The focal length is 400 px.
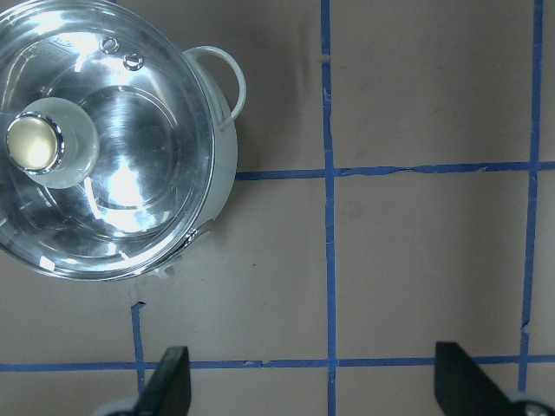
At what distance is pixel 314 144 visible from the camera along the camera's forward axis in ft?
1.541

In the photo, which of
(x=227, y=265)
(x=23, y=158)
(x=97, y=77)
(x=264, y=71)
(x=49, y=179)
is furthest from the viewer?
(x=227, y=265)

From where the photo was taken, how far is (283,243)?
1.598ft

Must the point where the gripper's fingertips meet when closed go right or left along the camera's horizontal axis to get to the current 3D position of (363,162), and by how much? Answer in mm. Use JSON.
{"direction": "right", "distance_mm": 87}

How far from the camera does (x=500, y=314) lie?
48.9 centimetres

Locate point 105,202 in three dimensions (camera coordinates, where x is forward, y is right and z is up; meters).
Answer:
(0.410, -0.177, 0.006)

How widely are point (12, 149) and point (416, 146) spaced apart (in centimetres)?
39.3

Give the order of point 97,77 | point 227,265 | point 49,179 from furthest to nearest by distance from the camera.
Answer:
1. point 227,265
2. point 97,77
3. point 49,179

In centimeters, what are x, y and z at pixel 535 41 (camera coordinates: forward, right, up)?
(44.5, 28.5, 18.6)

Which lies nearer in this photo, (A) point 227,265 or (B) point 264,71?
(B) point 264,71

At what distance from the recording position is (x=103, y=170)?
401 mm

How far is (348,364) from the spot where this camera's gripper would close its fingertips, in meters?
0.379

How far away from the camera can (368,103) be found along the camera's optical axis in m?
0.461

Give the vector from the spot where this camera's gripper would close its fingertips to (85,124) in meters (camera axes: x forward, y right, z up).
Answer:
(0.145, -0.159, 0.121)

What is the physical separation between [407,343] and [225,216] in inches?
10.77

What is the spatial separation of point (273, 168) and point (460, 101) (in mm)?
225

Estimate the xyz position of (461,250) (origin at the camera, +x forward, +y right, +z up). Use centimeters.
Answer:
(48.0, 21.7, -5.1)

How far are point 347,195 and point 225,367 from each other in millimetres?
265

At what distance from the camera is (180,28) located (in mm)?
458

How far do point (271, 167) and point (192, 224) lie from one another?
0.150m

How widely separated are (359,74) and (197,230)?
253 mm

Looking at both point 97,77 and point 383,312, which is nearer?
point 97,77

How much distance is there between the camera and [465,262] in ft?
1.581

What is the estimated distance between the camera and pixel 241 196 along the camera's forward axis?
48.1 cm

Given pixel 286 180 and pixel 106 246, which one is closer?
pixel 106 246

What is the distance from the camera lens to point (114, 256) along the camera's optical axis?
37.1 cm

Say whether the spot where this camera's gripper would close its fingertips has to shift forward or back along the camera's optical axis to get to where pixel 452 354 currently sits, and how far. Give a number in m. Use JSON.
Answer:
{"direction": "back", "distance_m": 0.028}
